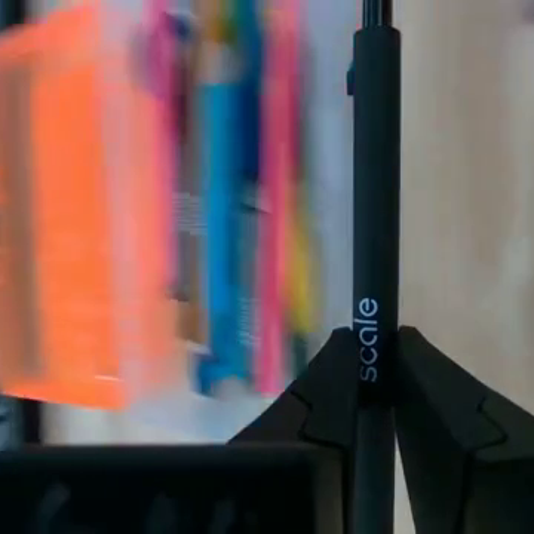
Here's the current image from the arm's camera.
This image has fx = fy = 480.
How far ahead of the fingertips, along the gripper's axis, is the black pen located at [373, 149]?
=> 7 mm
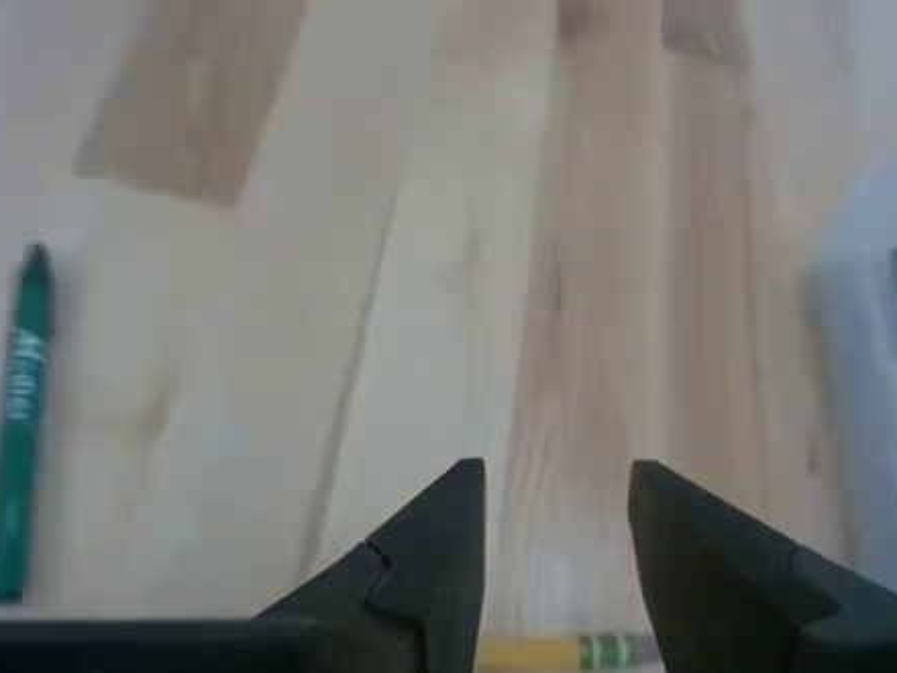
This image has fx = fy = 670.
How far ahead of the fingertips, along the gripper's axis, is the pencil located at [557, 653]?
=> 29 mm
